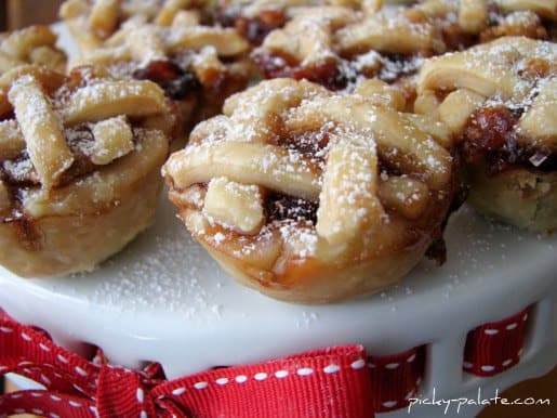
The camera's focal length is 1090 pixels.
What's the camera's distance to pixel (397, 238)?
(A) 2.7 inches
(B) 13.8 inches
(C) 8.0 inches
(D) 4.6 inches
C

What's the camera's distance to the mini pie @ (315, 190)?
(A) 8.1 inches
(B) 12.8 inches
A

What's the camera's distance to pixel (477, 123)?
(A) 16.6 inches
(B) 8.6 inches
B

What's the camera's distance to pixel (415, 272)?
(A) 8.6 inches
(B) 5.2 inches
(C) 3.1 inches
A

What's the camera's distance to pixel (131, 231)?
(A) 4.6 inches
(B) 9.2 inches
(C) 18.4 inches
B

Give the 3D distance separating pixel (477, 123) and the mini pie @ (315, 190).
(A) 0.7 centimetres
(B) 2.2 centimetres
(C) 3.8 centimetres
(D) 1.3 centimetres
C

